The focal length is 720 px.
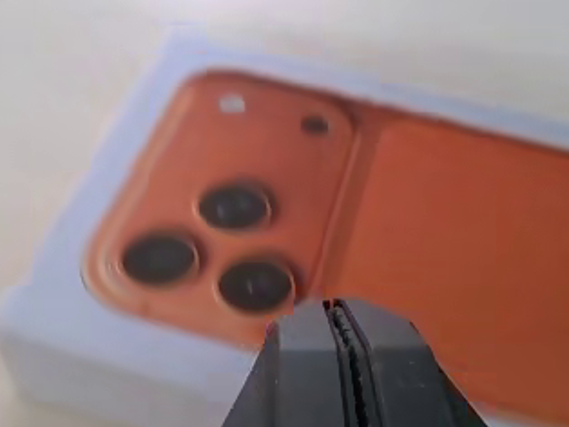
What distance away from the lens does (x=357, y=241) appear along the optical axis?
14.8cm

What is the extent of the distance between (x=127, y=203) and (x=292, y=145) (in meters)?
0.043

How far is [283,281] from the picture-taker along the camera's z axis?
0.448 ft

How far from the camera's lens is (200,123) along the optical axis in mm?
174

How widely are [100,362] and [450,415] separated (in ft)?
0.252

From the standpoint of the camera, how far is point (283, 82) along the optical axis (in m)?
0.189

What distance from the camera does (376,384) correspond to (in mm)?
70

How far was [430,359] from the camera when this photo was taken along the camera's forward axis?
0.247 ft

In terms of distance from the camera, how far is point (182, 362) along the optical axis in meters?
0.127

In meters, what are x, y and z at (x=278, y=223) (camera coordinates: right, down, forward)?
(-0.001, 0.002, 0.148)

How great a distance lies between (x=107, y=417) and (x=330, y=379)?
0.083 metres

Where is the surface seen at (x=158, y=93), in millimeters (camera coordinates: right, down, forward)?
(-31, -30, 180)

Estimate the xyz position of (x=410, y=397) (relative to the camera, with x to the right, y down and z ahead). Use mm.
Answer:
(12, 18, 69)

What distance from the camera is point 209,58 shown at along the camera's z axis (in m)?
0.193

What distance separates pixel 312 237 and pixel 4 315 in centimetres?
6.1

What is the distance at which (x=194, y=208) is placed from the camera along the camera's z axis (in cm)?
15.3

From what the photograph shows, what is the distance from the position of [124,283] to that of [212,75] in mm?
72

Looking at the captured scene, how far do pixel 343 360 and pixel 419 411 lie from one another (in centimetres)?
1.1
